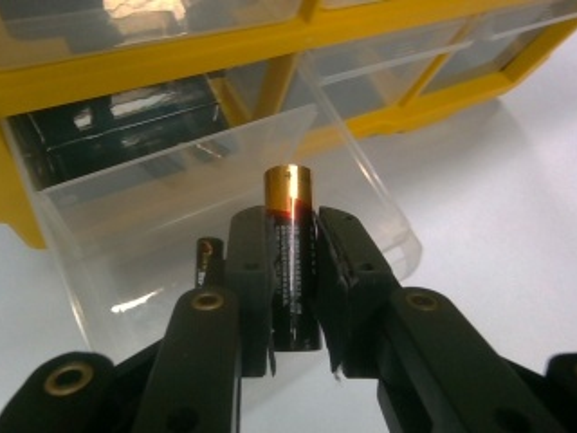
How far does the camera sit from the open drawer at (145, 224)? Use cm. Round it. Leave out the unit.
22
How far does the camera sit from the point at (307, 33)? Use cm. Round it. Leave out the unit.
16
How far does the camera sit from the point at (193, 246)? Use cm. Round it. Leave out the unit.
23
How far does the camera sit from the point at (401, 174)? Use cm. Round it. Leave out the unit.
30
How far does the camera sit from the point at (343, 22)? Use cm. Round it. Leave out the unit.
17
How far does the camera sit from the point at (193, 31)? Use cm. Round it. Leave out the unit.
14
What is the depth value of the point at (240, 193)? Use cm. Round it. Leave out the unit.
24
